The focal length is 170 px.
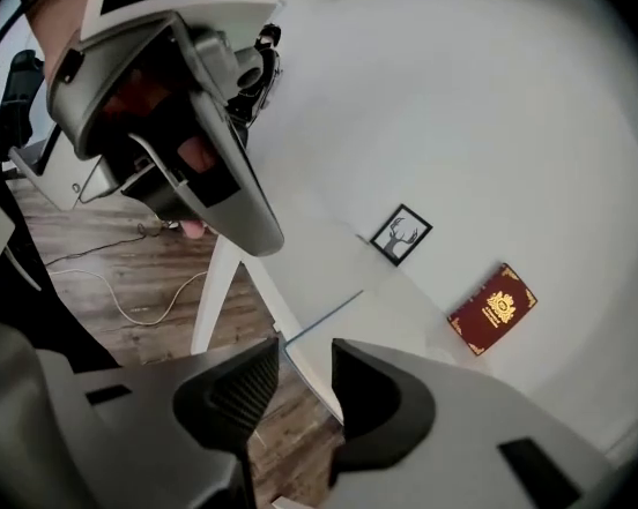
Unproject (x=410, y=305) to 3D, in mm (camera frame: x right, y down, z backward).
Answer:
(223, 122, -392)

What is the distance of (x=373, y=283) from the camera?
357 mm

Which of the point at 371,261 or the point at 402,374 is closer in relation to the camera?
the point at 402,374

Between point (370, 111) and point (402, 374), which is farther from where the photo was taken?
point (370, 111)

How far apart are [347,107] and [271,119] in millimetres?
629

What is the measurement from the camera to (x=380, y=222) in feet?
2.249

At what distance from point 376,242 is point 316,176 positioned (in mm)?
462

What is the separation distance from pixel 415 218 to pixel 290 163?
0.743 meters

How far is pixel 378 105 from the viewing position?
67.2cm

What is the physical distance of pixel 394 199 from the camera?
0.657m

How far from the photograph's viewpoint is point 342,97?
77.1 cm

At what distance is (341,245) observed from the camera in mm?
445

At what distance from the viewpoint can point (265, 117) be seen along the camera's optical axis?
1110mm

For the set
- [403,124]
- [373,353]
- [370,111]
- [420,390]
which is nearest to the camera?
[420,390]

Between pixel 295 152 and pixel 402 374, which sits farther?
pixel 295 152

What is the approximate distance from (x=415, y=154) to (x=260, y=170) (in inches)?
37.27

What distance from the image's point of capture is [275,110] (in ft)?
3.444

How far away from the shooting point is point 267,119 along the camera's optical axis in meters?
1.094

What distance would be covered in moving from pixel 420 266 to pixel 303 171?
0.735 m

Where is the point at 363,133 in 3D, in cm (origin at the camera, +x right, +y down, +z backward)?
(21.5, -56.5, -71.9)

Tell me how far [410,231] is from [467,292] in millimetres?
298

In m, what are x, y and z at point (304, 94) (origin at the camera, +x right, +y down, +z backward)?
(-0.076, -1.054, -0.910)

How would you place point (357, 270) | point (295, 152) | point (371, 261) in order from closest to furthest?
point (357, 270) < point (371, 261) < point (295, 152)
